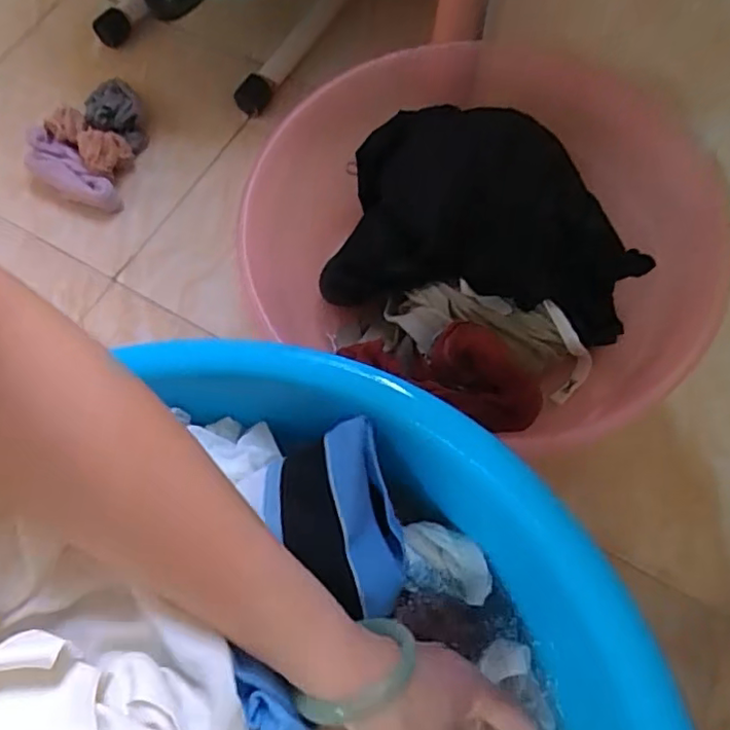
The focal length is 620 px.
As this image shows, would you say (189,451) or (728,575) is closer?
(189,451)

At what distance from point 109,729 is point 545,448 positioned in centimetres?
27.5

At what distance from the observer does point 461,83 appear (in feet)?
1.817

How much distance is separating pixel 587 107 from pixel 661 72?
6.6cm

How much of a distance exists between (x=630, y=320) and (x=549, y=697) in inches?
11.86

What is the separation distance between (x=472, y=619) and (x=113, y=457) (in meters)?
0.249

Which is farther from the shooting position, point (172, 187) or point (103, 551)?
point (172, 187)

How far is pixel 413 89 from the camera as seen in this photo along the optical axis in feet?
1.733

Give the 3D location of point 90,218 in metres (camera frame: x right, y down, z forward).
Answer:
(-0.273, -0.146, 0.619)

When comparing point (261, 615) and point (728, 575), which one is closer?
point (261, 615)

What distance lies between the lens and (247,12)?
0.709 meters

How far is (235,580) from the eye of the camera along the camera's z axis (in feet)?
0.872

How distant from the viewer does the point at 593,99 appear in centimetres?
55.5

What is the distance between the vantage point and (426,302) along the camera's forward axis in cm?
50.3

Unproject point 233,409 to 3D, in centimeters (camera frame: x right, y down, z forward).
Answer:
(-8.4, 2.9, 39.9)

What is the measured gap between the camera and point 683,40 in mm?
484

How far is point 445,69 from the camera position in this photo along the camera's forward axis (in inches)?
21.02

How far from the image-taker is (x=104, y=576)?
1.024 feet

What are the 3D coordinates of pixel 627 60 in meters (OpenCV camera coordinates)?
(0.219, -0.254, 0.516)

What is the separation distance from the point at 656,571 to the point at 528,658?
0.162m

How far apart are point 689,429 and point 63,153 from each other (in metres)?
0.627

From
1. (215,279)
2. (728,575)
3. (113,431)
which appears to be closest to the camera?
(113,431)

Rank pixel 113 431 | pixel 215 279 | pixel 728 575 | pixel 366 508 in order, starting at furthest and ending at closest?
pixel 215 279 > pixel 728 575 > pixel 366 508 > pixel 113 431
